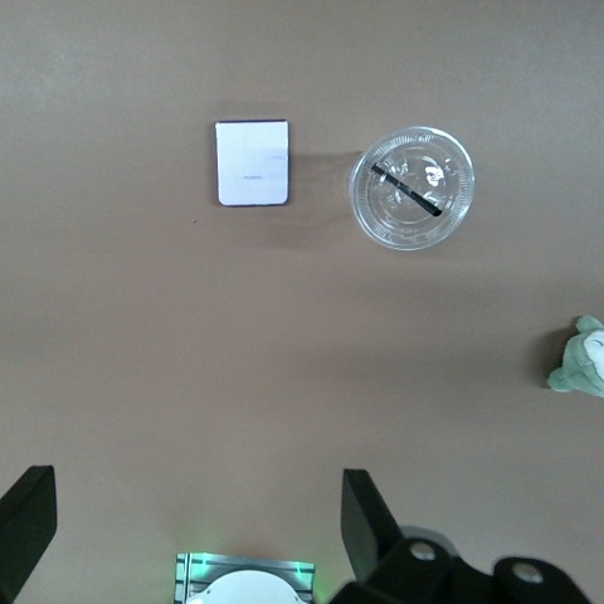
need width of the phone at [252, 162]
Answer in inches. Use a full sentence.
Measured across, the phone at [252, 162] comes to 3.0 inches.
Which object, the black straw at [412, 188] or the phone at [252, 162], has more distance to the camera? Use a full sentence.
Of the black straw at [412, 188] and the phone at [252, 162], the camera is farther from the phone.
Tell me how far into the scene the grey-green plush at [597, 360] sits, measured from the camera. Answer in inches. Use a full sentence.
The grey-green plush at [597, 360] has a depth from the camera of 20.3 inches.
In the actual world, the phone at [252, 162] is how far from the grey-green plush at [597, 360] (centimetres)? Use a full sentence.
The phone at [252, 162] and the grey-green plush at [597, 360] are 42.5 centimetres apart.
